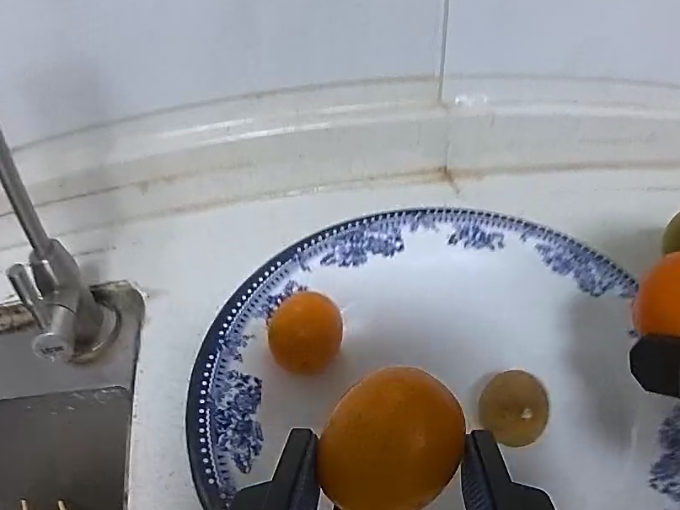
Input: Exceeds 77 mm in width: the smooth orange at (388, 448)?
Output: No.
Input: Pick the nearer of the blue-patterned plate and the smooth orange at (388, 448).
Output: The smooth orange.
